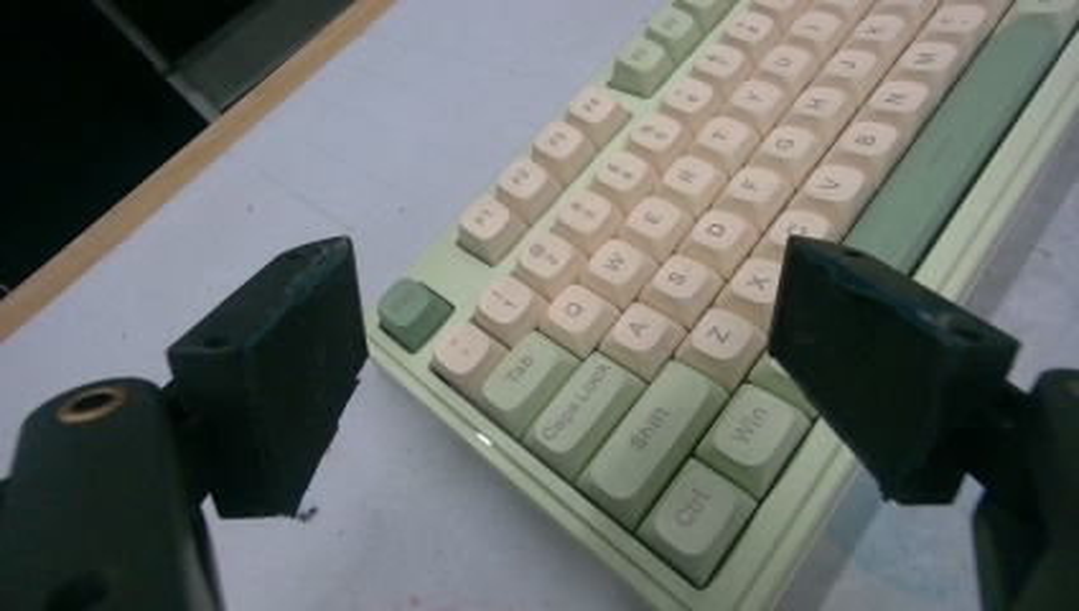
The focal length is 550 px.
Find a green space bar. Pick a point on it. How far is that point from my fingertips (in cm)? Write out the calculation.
Where the fingertips would meet: pixel (564, 282), depth ≈ 10.8 cm
Green space bar: pixel (919, 197), depth ≈ 14.5 cm
Ahead = object depth − fingertip depth = 14.5 − 10.8 = 3.7 cm
Right of the fingertips ≈ 9.5 cm
Down from the fingertips ≈ -2.4 cm
Distance = √(ahead² + right² + down²) = √(3.7² + 9.5² + (-2.4)²) = 10.5 cm
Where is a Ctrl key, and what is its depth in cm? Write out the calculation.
Position in the image: (696, 523)
Edge pixels: (669, 562), (724, 479)
Size in the image = √((724 − 669)² + (562 − 479)²) = 100 px
Actual size ≈ 2.2 cm
Distance = focal length × actual size ÷ size in the image = 550 × 2.2 ÷ 100 = 12.1 cm
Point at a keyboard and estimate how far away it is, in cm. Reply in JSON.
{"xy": [851, 120], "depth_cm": 17.1}
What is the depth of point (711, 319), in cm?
14.4
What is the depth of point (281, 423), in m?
0.074
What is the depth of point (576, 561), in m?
0.151
